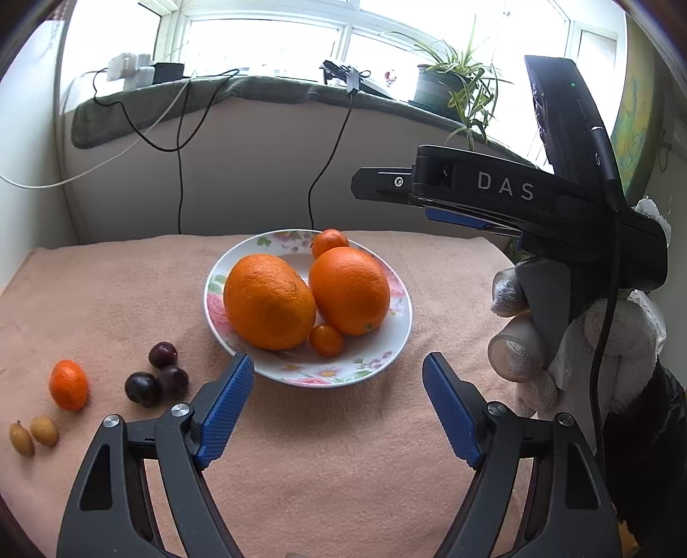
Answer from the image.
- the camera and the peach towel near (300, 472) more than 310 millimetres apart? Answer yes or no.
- no
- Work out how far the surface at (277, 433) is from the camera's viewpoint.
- 156 millimetres
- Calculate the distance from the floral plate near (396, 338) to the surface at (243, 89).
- 387 millimetres
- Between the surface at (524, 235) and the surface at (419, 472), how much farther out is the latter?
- 39 millimetres
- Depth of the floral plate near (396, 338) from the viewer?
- 205 millimetres
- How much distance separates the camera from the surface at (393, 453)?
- 156 millimetres
